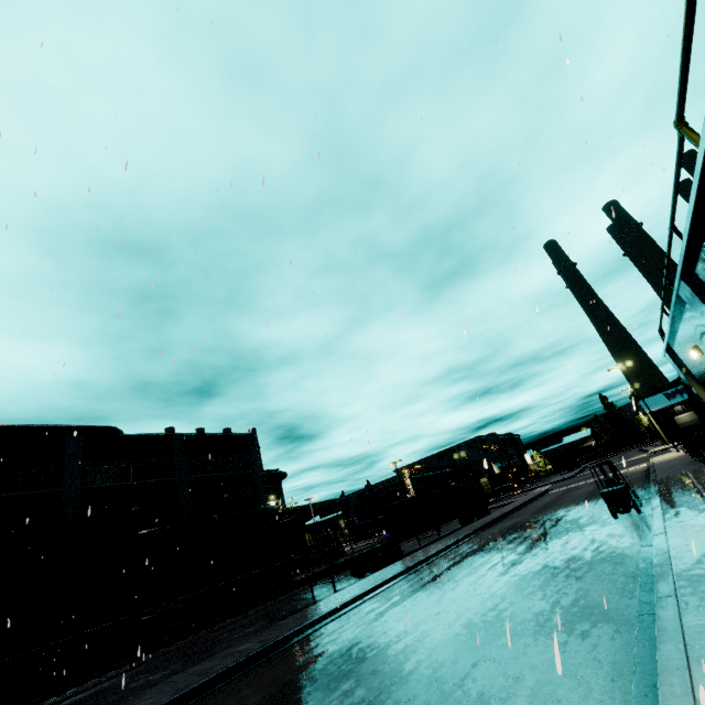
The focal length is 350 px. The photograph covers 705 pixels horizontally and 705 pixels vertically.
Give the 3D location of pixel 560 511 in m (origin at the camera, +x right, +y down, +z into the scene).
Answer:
(13.68, 10.48, 23.22)

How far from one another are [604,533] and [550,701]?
11092 millimetres

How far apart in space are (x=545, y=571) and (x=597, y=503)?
13631 mm

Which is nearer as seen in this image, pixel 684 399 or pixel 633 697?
pixel 633 697

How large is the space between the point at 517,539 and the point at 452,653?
13093mm

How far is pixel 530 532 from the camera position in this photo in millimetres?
18953

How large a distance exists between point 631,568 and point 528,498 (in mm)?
35698

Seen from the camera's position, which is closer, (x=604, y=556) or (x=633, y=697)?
(x=633, y=697)

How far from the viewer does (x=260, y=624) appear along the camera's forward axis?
62.0 feet

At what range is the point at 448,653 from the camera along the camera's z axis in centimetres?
743

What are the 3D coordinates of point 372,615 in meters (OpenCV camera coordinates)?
(0.73, 9.36, 12.56)

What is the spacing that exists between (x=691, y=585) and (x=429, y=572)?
12.9 m

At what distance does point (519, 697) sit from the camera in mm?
5188

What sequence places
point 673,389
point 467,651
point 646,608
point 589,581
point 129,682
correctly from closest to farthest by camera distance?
point 646,608 → point 467,651 → point 589,581 → point 129,682 → point 673,389

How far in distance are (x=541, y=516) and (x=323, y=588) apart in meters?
15.6

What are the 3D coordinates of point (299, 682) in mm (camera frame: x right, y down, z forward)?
(-1297, 8007, 8555)

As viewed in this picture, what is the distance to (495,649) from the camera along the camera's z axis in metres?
6.95

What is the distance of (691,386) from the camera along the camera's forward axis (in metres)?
12.3

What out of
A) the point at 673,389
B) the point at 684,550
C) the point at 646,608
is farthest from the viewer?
the point at 673,389

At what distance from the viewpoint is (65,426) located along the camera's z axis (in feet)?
91.5

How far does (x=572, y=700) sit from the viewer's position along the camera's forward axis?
15.6 ft

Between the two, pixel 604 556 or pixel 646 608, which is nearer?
pixel 646 608

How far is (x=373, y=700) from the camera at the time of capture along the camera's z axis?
6.52 m
